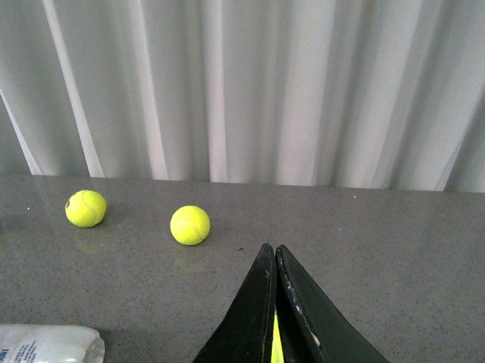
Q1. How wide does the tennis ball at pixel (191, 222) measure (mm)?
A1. 64 mm

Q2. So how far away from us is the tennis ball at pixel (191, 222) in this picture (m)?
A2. 0.494 m

